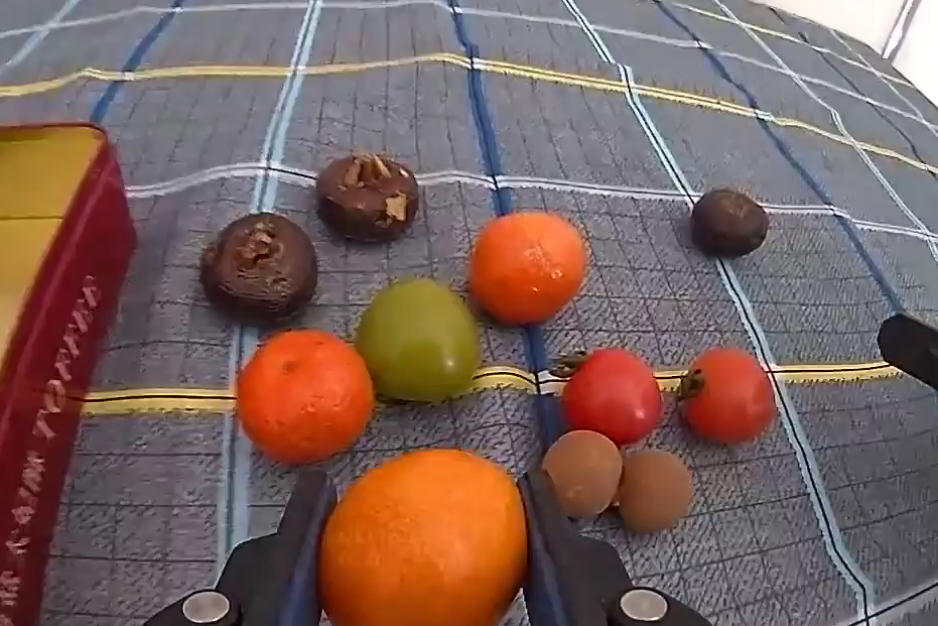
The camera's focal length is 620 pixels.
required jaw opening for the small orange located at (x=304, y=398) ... 3.8 cm
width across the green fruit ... 3.6 cm
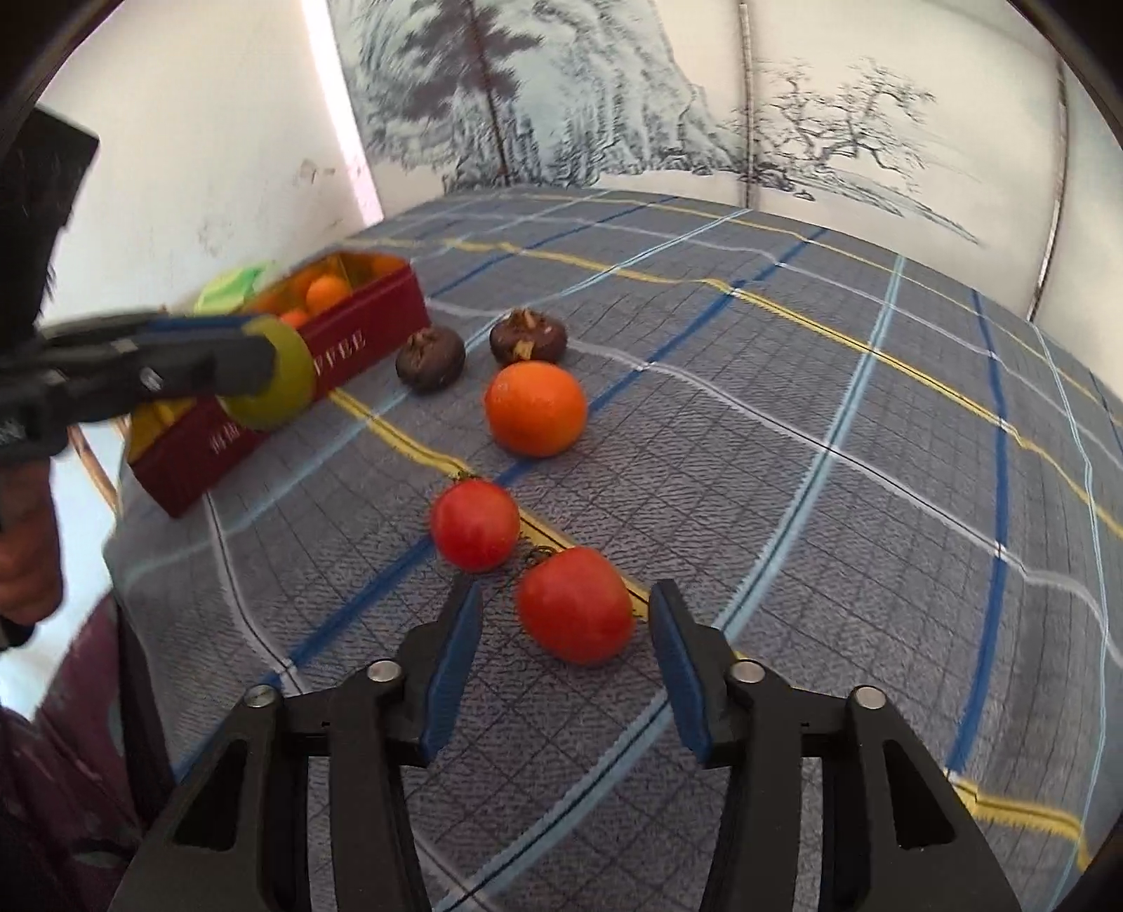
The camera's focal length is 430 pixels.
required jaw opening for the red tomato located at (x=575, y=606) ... 3.0 cm
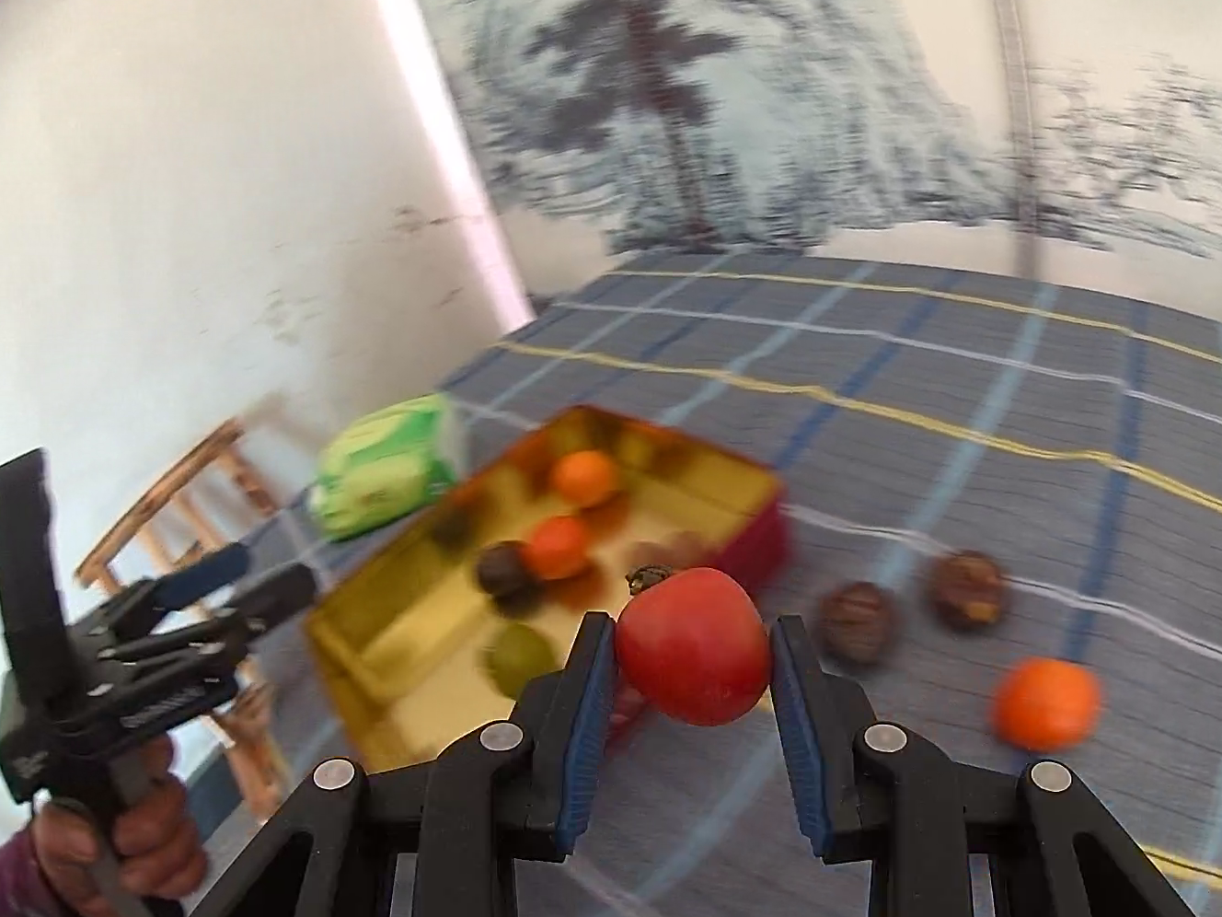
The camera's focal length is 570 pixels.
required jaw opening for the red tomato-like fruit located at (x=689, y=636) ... 3.0 cm
